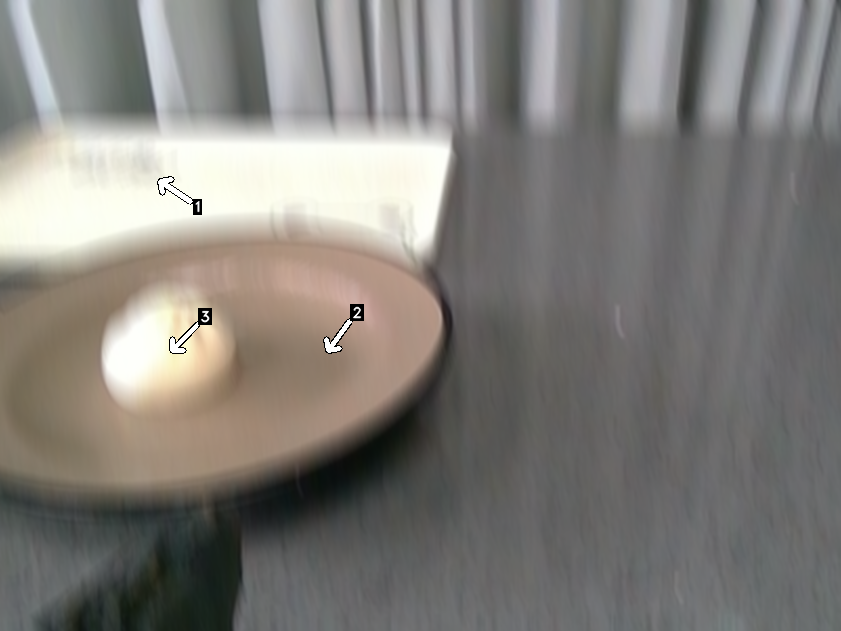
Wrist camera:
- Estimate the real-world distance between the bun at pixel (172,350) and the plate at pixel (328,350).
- 2.9 inches.
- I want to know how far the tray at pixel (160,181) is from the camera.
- 26.1 inches.
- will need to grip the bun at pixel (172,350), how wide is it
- 2.3 inches.
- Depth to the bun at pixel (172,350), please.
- 14.1 inches.
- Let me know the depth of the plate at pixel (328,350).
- 16.0 inches.
